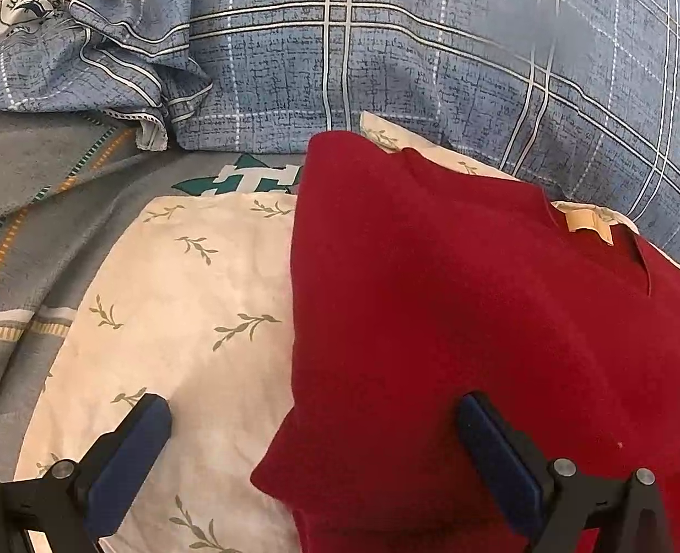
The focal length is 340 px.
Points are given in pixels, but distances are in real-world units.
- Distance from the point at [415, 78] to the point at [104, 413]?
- About 24.6 centimetres
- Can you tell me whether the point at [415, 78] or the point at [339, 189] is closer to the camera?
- The point at [339, 189]
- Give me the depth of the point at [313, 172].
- About 13.4 centimetres
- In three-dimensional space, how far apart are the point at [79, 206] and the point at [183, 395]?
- About 13.5 centimetres
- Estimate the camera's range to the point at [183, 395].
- About 10.2 centimetres
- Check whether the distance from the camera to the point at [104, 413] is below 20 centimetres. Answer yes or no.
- Yes
